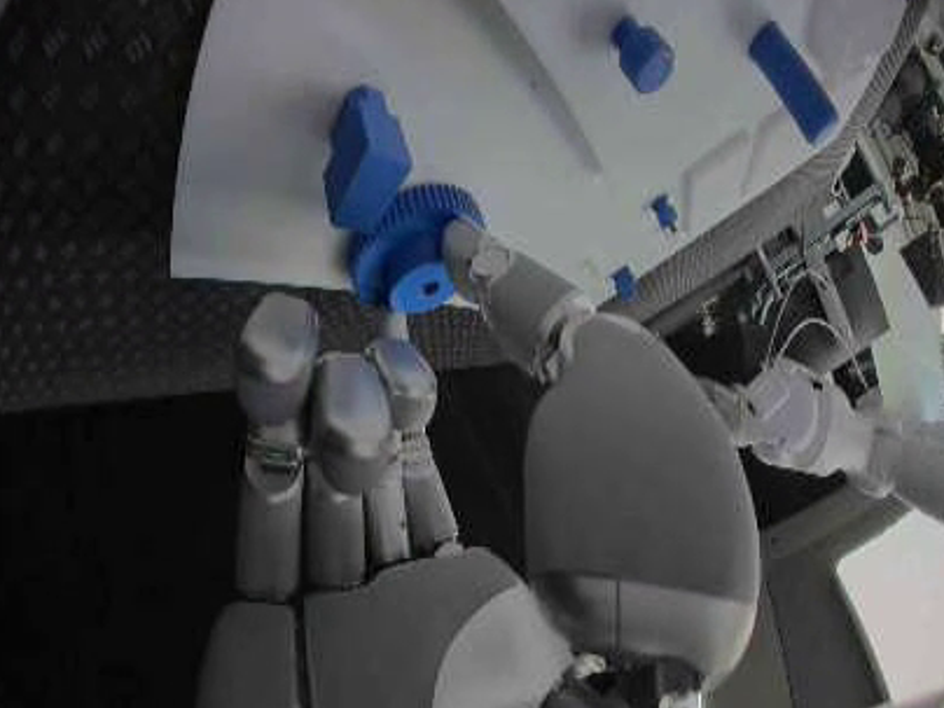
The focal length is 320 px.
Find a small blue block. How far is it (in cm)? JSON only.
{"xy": [368, 162], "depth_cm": 6.0}
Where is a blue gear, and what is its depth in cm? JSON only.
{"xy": [400, 267], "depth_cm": 11.4}
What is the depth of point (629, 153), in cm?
11.9
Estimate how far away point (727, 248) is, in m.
0.404
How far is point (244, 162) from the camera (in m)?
0.069
